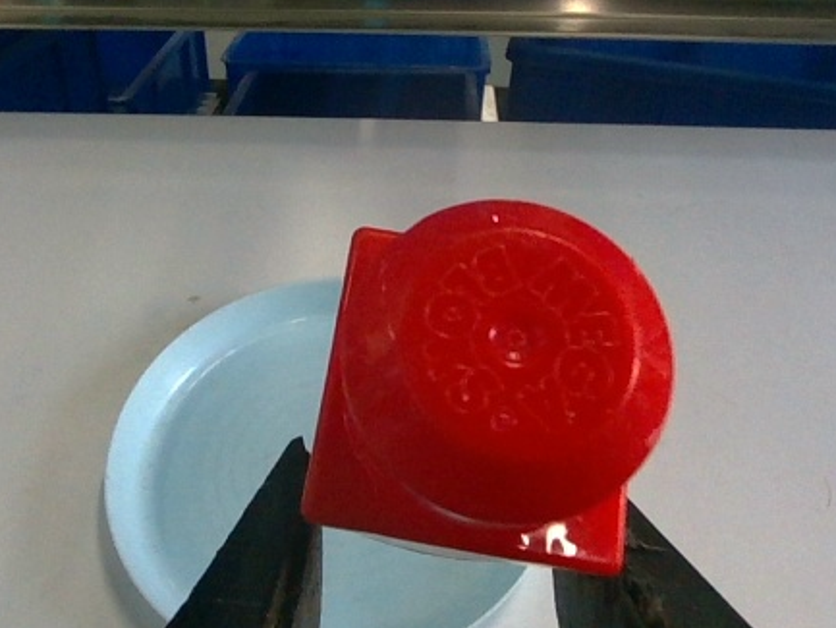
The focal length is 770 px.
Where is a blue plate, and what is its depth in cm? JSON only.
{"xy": [228, 393], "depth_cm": 34.8}
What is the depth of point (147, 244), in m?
0.431
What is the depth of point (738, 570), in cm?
29.5
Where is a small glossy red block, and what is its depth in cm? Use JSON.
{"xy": [495, 402], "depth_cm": 6.2}
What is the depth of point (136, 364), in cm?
36.8
